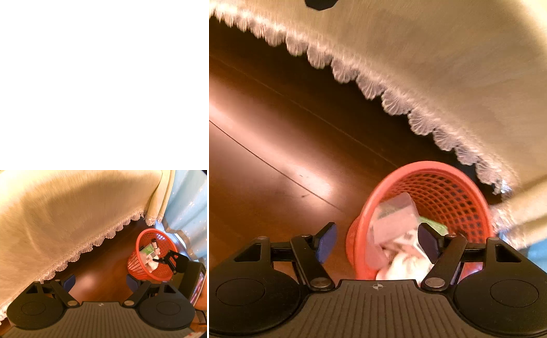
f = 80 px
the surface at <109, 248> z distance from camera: 36.9 cm.
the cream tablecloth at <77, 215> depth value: 14.5 cm.
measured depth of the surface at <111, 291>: 31.5 cm.
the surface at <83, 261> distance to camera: 33.6 cm.
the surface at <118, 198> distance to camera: 16.8 cm.
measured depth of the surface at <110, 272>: 34.0 cm.
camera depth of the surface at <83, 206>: 13.3 cm.
